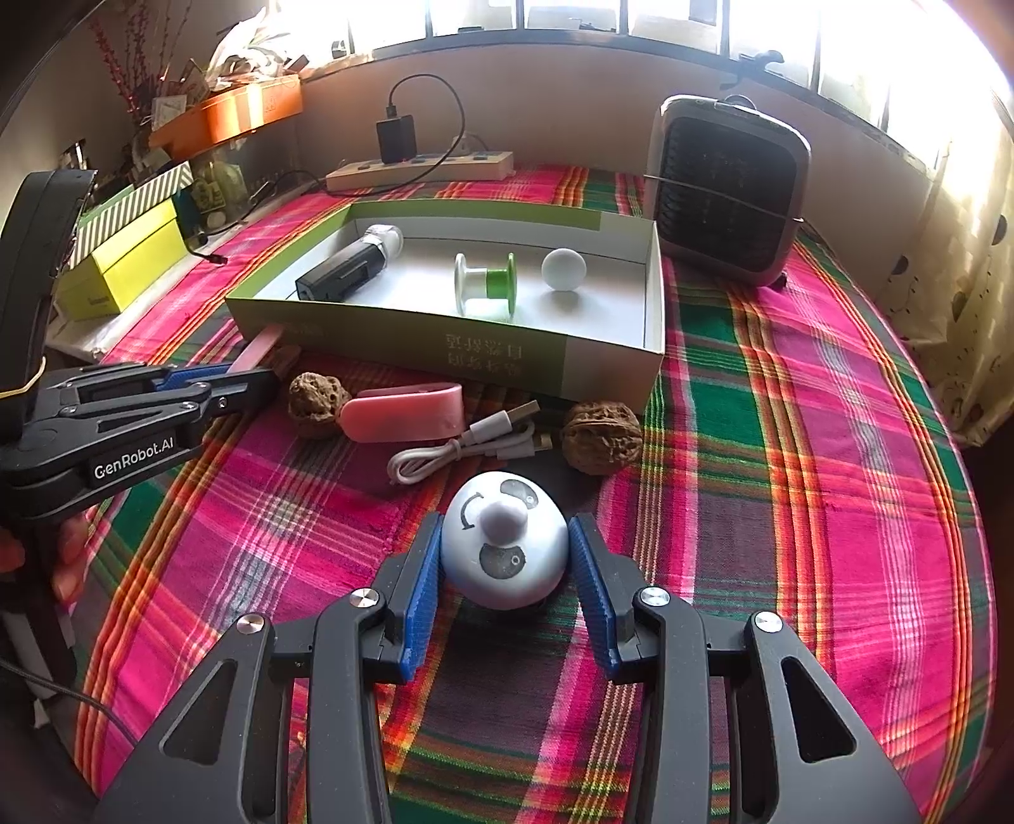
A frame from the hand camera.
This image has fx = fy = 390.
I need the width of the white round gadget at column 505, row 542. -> 3.6 cm.
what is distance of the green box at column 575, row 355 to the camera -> 14.7 cm.
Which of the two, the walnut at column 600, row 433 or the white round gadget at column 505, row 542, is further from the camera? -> The walnut.
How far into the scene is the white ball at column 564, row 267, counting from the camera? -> 20.8 cm.
